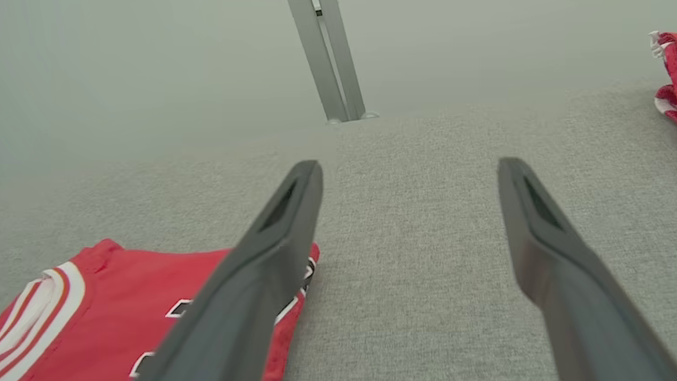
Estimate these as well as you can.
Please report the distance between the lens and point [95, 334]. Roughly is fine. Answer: 26 centimetres
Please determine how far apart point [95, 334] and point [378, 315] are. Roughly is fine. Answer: 15 centimetres
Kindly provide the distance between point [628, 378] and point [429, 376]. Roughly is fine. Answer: 18 centimetres
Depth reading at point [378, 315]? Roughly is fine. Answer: 26 centimetres
